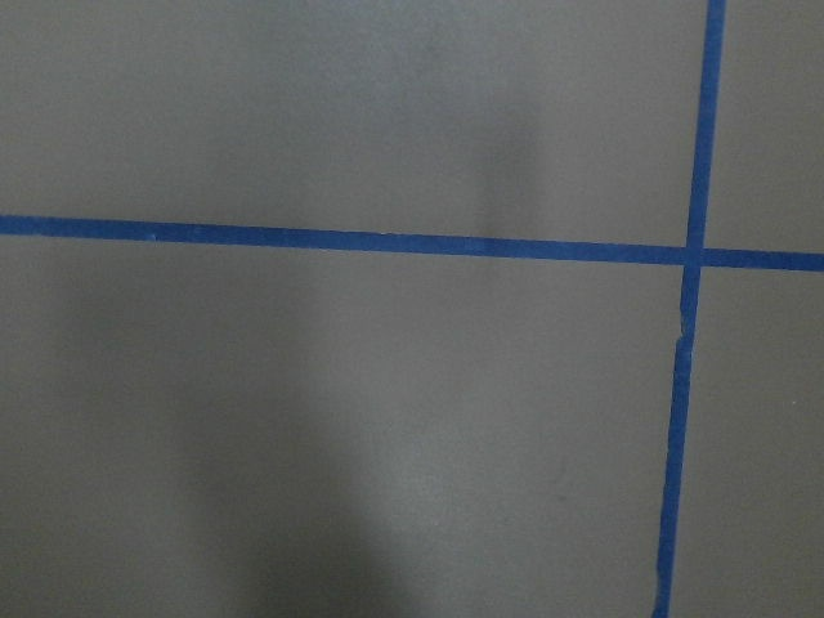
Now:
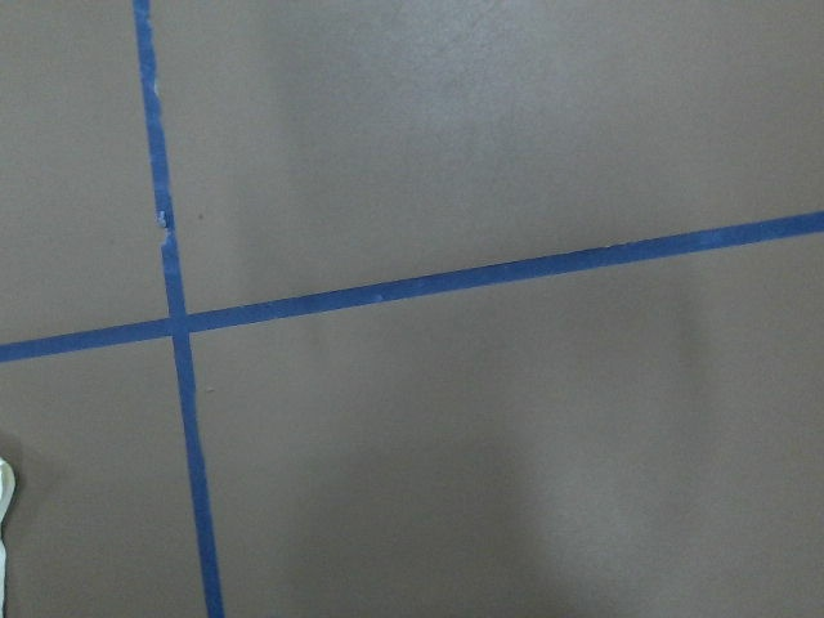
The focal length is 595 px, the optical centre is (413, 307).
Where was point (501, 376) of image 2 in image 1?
[261, 336]
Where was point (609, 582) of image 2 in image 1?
[324, 533]
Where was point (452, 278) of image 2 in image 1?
[230, 232]
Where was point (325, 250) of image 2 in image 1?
[102, 175]
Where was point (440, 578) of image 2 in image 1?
[170, 511]
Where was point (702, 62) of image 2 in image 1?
[506, 76]
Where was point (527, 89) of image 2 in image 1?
[338, 59]
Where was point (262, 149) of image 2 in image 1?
[48, 51]
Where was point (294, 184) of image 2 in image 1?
[78, 98]
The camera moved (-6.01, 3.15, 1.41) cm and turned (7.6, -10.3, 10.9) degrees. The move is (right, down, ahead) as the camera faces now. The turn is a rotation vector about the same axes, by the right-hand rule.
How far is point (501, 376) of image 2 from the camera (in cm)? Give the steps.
In image 1: (261, 336)
Lens distortion: small
Corrected for the turn = (261, 336) rotated by (-7.6, 10.3, -10.9) degrees = (384, 432)
Disparity in x = 384 - 501 = -117 px
Pixels from centre = 384 - 413 = -29 px
Depth = (focal length * move right - pixels from centre * move ahead) / disparity = (595 * (-6.01) - (-29) * 1.41) / (-117) = (-3575.95 - (-40.89)) / (-117) = -3535.06 / (-117) = 30.2 cm
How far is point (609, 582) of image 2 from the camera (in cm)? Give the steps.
In image 1: (324, 533)
Lens distortion: small
Corrected for the turn = (324, 533) rotated by (-7.6, 10.3, -10.9) degrees = (484, 631)
Disparity in x = 484 - 609 = -125 px
Pixels from centre = 484 - 413 = 71 px
Depth = (focal length * move right - pixels from centre * move ahead) / disparity = (595 * (-6.01) - 71 * 1.41) / (-125) = (-3575.95 - 100.11) / (-125) = -3676.06 / (-125) = 29.4 cm
